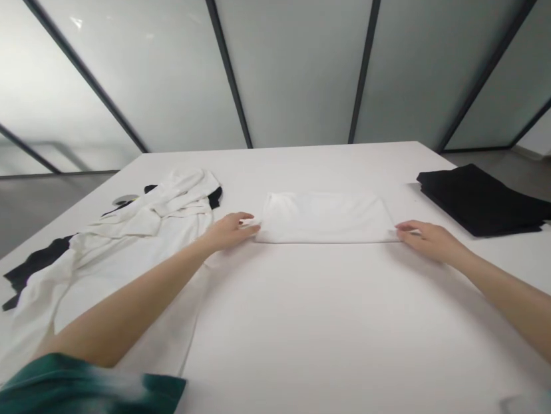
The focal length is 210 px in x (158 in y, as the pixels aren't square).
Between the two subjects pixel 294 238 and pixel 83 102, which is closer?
pixel 294 238

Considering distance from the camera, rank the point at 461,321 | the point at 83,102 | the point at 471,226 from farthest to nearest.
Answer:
the point at 83,102, the point at 471,226, the point at 461,321

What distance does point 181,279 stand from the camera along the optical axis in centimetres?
34.3

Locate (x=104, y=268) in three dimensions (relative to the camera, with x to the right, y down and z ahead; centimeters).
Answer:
(-32.7, 15.7, 44.9)

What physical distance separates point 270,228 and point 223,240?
5.19 inches

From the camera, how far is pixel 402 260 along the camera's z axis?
1.284 ft

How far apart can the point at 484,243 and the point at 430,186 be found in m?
0.224

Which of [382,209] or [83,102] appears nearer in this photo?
[382,209]

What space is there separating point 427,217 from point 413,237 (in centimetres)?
16.2

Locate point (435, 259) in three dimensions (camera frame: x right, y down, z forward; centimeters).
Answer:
(28.2, 12.2, 33.4)

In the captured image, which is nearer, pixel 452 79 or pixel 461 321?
pixel 461 321

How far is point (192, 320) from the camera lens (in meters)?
0.349

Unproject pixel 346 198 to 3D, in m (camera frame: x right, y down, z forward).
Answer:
(0.191, -0.031, 0.532)

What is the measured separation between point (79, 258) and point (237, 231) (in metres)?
0.329

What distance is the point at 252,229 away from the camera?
413mm

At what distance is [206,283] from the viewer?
396mm

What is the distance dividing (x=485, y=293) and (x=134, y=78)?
2424 millimetres

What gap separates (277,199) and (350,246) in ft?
0.802

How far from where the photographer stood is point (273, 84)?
1.590 meters

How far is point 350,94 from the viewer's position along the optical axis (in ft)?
5.403

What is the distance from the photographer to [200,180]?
69.2 cm

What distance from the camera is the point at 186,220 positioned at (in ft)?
1.807

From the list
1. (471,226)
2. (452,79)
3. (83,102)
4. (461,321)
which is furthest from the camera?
(83,102)
